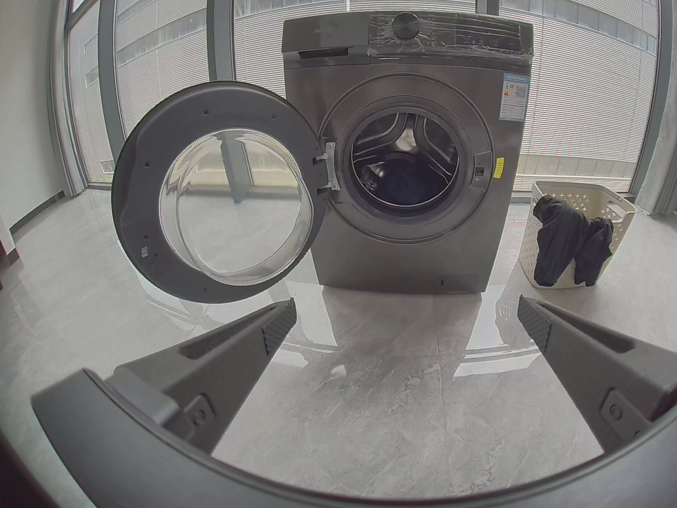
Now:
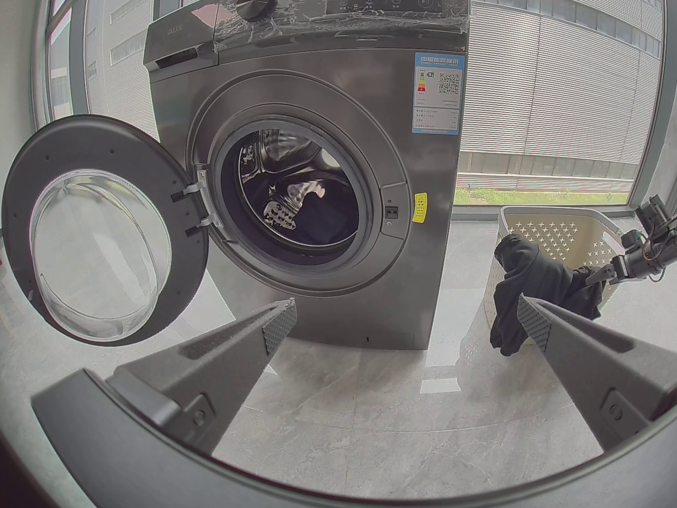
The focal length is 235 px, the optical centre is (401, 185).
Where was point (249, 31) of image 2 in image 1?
[399, 45]
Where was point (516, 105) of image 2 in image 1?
[534, 105]
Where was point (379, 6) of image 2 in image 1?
[487, 43]
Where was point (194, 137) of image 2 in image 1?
[330, 115]
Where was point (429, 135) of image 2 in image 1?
[508, 121]
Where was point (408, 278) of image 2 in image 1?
[483, 222]
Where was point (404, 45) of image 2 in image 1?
[498, 68]
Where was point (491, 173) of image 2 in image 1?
hidden
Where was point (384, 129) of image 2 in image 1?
[482, 116]
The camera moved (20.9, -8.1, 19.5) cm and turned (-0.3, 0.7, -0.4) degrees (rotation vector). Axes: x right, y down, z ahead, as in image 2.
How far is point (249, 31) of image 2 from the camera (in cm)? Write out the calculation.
Match in image 1: (399, 45)
Lens distortion: too large to triangulate
Estimated depth ≈ 26.1 cm
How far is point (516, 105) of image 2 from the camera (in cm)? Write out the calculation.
Match in image 1: (534, 105)
Lens distortion: too large to triangulate
Estimated depth ≈ 106.6 cm
